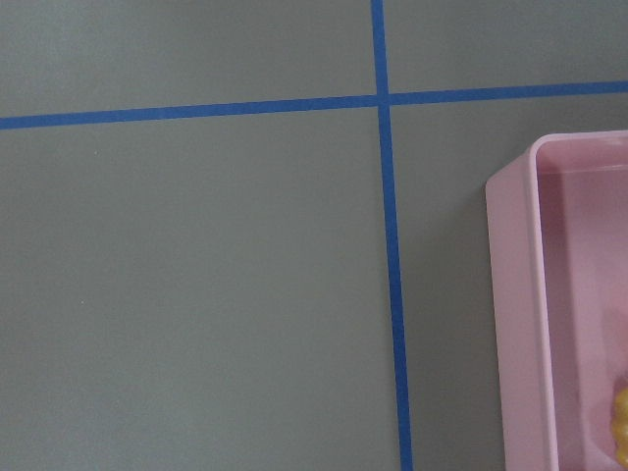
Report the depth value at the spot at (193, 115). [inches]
around 15.2 inches

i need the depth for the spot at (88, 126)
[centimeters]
around 38.6 centimeters

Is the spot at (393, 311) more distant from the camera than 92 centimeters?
nope

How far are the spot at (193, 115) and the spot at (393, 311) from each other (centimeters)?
around 23.6 centimeters

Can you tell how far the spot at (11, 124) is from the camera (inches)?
around 15.2 inches

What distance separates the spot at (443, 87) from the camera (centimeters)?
around 38.5 centimeters

